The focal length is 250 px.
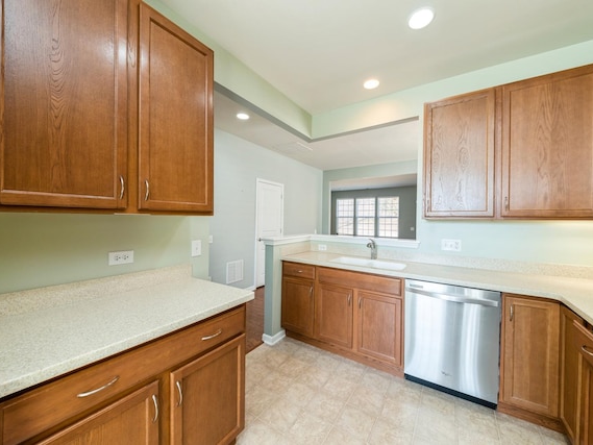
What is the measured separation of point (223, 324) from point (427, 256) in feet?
6.55

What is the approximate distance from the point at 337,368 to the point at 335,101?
2703mm

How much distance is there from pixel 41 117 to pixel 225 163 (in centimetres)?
294

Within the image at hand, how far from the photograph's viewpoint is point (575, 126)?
1629mm

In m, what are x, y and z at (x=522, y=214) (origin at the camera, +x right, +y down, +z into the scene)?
(1.68, -0.06, 1.79)

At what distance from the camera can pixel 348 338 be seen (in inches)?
91.3

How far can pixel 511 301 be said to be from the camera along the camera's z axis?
1621 millimetres

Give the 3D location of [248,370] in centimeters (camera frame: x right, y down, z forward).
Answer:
(-42, 131, 221)

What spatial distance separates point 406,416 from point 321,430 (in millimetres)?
609

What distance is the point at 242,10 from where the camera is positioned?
160 centimetres

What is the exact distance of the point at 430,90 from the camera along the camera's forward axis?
235 centimetres

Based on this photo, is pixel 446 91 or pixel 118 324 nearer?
pixel 118 324

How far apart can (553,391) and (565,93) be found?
6.47 feet

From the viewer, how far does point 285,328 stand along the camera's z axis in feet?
9.06

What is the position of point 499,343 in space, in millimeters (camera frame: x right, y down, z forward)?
(1402, 832, 1666)

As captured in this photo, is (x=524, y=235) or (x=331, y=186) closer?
(x=524, y=235)

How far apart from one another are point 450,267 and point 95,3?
2.91 m

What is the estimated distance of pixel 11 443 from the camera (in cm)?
75

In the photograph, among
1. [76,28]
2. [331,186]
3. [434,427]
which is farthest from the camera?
[331,186]

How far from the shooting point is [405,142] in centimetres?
417

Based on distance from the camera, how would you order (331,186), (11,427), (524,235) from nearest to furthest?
(11,427) → (524,235) → (331,186)

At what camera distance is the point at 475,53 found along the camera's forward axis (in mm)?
1931

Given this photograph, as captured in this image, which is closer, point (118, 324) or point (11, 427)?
point (11, 427)
